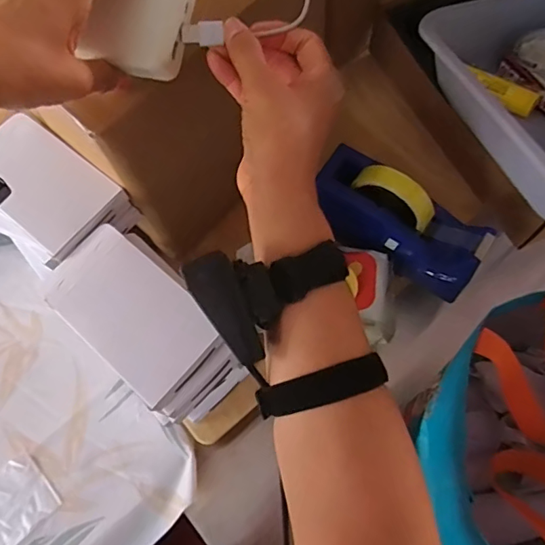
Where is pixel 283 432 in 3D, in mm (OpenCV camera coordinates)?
(7, 102, 312)

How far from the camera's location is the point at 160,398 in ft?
1.245

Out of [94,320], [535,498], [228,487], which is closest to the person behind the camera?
[94,320]

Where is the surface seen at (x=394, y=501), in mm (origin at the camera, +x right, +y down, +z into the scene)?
(69, 128, 275)

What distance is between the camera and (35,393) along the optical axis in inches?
22.58

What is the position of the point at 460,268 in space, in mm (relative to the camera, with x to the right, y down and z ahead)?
(203, -4, 529)

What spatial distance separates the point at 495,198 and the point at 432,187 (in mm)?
99

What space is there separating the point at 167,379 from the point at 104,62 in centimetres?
24.1

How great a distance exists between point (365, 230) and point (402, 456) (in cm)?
30.8

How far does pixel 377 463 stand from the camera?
277 millimetres

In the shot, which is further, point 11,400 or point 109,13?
point 11,400

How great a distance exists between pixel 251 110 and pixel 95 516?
1.480 ft

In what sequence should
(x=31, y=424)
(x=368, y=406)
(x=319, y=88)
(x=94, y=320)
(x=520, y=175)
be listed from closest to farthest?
(x=368, y=406)
(x=319, y=88)
(x=94, y=320)
(x=520, y=175)
(x=31, y=424)

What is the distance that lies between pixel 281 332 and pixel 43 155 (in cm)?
33.1

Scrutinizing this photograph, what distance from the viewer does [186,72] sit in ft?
1.290

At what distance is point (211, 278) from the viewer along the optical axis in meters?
0.288

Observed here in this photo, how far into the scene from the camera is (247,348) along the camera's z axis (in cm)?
30.1

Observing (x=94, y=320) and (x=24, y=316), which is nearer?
(x=94, y=320)

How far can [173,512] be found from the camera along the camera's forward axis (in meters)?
0.516

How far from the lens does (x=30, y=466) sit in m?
0.540

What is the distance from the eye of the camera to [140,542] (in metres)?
0.510

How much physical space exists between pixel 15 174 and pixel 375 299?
15.23 inches

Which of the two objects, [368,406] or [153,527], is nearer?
[368,406]
